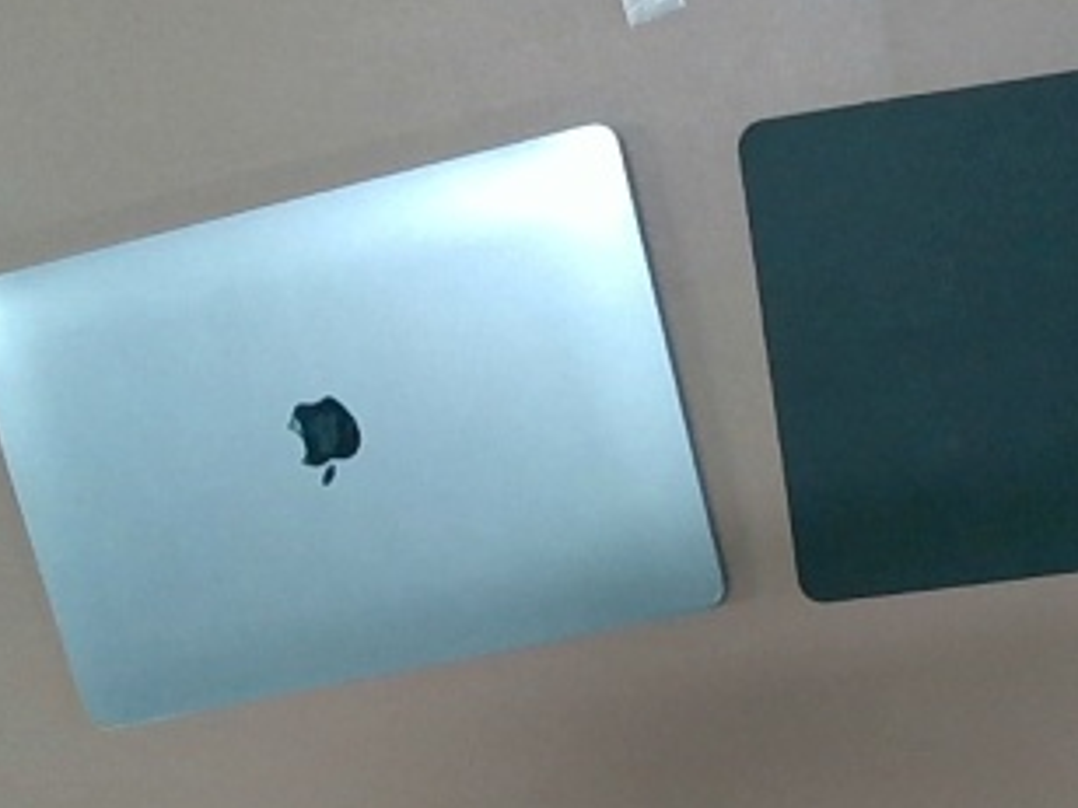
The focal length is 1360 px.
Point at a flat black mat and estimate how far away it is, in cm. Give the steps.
Pixel: (960, 334)
Endpoints: (935, 93), (1003, 582)
Apparent span = sqrt((1003 - 935)**2 + (582 - 93)**2) = 494 px
Actual span ~ 20.6 cm
Depth = focal length * actual span / apparent span = 1360 * 20.6 / 494 = 56.7 cm
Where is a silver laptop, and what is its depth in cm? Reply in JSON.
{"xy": [348, 424], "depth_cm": 58.2}
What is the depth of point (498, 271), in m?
0.564
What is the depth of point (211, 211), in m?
0.584
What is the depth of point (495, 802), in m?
0.621
